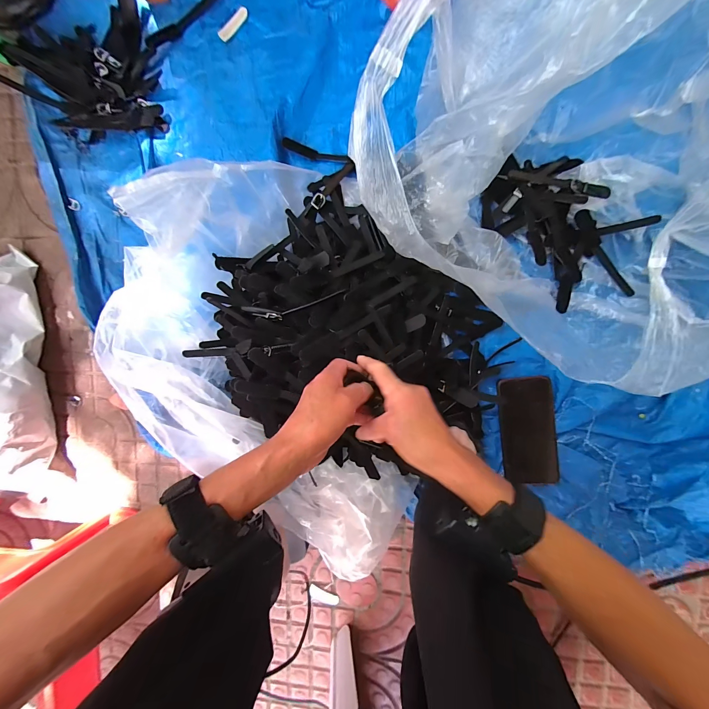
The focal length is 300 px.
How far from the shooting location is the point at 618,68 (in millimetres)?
295

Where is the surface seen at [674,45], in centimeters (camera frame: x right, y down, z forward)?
(27.4, -26.5, 26.0)

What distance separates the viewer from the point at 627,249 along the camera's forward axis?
419mm

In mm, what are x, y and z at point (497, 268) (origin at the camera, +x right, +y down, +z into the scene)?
(191, -115, 404)

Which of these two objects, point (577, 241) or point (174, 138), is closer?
point (577, 241)

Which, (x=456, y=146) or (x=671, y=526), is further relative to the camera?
(x=671, y=526)

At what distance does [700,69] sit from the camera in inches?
10.02

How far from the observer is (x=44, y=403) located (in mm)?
526

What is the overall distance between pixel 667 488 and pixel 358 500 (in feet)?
1.442

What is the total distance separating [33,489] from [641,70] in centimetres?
103.2

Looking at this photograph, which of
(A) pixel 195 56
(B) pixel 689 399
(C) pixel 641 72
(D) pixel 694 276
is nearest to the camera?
(C) pixel 641 72

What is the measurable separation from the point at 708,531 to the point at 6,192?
1252 mm

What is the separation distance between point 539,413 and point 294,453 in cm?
39.9

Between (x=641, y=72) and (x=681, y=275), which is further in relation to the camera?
(x=681, y=275)

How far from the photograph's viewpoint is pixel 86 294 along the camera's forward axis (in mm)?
523

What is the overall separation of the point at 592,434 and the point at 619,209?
320mm

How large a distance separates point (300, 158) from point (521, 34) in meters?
0.313

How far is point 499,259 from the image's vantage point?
40.1 centimetres

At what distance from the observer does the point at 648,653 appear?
186mm

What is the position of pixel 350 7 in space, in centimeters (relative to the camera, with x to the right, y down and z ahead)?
(-0.5, -49.1, 42.9)

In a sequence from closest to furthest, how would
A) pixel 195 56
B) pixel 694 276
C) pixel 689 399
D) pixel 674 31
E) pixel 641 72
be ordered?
pixel 674 31 < pixel 641 72 < pixel 694 276 < pixel 689 399 < pixel 195 56

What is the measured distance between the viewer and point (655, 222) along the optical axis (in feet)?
1.273

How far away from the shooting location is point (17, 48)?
1.670ft
